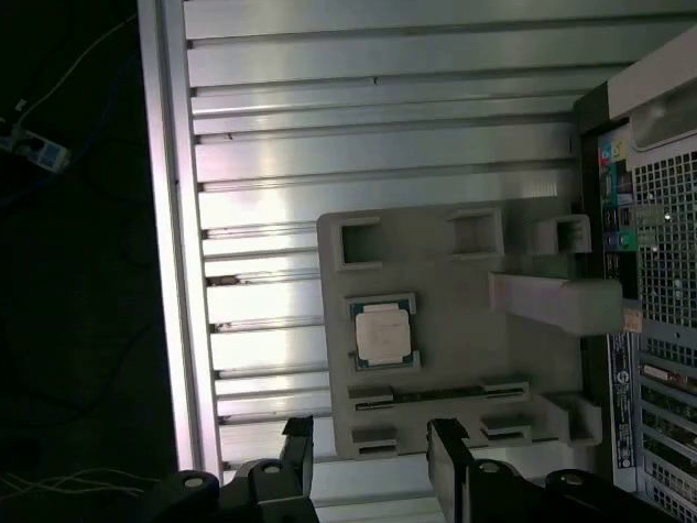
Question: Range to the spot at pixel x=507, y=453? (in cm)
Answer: Around 37.8 centimetres.

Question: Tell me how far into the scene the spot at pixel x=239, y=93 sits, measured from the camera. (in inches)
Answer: Around 14.2 inches.

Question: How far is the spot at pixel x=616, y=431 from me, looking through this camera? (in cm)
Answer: Around 36.3 centimetres.

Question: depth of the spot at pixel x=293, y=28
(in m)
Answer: Around 0.360 metres.

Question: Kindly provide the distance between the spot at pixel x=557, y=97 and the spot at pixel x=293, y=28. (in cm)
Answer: Around 23.1 centimetres.

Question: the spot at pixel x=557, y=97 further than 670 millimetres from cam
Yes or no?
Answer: No.

